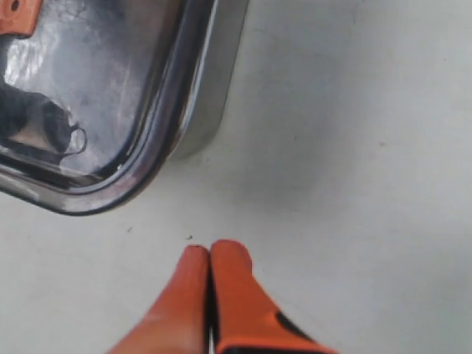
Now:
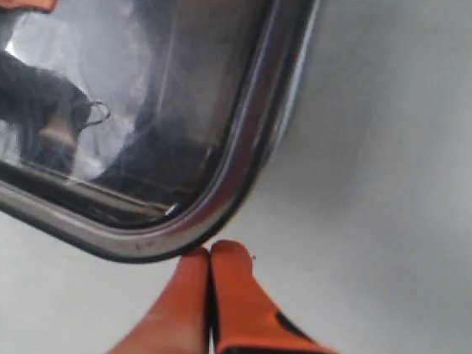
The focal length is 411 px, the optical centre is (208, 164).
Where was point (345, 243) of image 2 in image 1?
[255, 215]
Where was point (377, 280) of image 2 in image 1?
[278, 242]
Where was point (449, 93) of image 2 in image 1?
[322, 96]
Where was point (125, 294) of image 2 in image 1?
[85, 274]
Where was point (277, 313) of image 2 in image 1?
on the gripper
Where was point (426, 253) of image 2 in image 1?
[312, 217]
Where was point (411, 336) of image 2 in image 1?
[304, 285]
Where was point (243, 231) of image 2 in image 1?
[179, 211]
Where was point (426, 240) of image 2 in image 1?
[311, 207]
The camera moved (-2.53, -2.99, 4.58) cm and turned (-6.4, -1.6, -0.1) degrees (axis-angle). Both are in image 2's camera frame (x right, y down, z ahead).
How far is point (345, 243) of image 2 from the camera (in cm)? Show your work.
In image 1: (255, 215)
Lens distortion: small
With the camera's turn undone = (255, 215) rotated by (6.4, 1.6, 0.1) degrees = (266, 169)
Parallax in x = 266 − 345 = -79 px
Pixels from centre = 266 − 208 = 58 px
Depth = (focal length × move right − pixels from centre × move ahead) ÷ parallax = (411 × (-2.53) − 58 × 4.58) ÷ (-79) = (-1039.83 − 265.64) ÷ (-79) = -1305.47 ÷ (-79) = 16.5 cm
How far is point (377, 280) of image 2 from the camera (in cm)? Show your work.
In image 1: (278, 242)
Lens distortion: small
With the camera's turn undone = (278, 242) rotated by (6.4, 1.6, 0.1) degrees = (289, 196)
Parallax in x = 289 − 377 = -88 px
Pixels from centre = 289 − 208 = 81 px
Depth = (focal length × move right − pixels from centre × move ahead) ÷ parallax = (411 × (-2.53) − 81 × 4.58) ÷ (-88) = (-1039.83 − 370.98) ÷ (-88) = -1410.81 ÷ (-88) = 16.0 cm
